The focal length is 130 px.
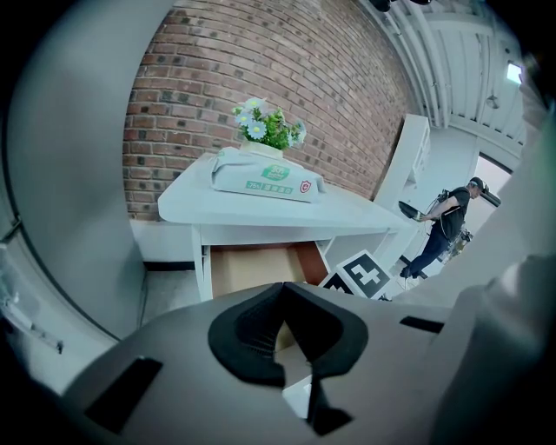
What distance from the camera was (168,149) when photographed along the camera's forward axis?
1.422ft

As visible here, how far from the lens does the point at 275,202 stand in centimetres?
16.9

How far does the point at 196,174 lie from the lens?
0.18m

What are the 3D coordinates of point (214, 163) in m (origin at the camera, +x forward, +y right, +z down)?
(0.136, -0.077, -0.067)

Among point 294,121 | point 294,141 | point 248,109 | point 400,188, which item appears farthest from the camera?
point 400,188

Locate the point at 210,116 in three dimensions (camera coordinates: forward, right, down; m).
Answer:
(0.447, -0.307, -0.461)

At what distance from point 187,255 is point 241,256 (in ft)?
2.03

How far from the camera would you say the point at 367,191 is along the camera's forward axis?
1.34 m

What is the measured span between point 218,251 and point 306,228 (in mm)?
237

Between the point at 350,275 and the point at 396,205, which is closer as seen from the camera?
the point at 350,275

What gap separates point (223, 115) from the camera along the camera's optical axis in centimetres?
46.7

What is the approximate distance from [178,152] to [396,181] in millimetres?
1889

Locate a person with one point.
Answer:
(447,221)

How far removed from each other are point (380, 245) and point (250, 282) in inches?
27.64

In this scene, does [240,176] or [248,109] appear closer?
[240,176]

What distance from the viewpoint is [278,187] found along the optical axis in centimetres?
17.3

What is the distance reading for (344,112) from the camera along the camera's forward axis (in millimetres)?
702

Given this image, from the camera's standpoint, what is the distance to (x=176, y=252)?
2.204ft
